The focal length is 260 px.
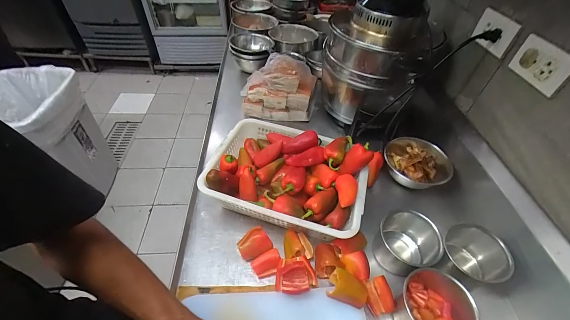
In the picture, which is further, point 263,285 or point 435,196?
point 435,196

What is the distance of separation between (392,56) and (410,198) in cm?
39.2

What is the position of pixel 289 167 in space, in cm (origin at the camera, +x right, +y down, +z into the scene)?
(1.0, 1.9, 62.0)

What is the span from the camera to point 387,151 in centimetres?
76.0

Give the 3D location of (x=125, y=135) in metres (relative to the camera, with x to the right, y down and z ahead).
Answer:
(-1.386, -0.216, 2.294)

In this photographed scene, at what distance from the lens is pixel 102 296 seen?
0.340 meters

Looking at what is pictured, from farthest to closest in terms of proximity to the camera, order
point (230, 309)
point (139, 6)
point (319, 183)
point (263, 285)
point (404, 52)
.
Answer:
point (139, 6) → point (404, 52) → point (319, 183) → point (263, 285) → point (230, 309)

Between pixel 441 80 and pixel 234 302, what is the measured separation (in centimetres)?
73.0

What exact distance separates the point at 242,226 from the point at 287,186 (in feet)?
0.485

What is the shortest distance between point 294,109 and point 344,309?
0.582 metres

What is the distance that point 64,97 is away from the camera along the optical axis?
1.425 meters

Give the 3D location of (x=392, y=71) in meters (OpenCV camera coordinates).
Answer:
(0.279, -0.230, 0.687)

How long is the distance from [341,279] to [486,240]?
30.7 cm

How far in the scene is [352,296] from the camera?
1.513ft

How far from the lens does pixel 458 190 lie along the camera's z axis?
0.690 m

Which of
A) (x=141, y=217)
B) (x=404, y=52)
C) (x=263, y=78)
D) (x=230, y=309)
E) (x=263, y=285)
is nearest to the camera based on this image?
(x=230, y=309)

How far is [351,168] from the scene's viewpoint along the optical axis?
1.995 feet

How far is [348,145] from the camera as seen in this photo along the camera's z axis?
0.675 m

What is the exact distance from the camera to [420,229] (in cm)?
55.9

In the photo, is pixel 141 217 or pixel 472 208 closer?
pixel 472 208

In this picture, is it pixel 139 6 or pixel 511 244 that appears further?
pixel 139 6

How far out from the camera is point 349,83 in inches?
29.41

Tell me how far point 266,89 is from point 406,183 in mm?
483
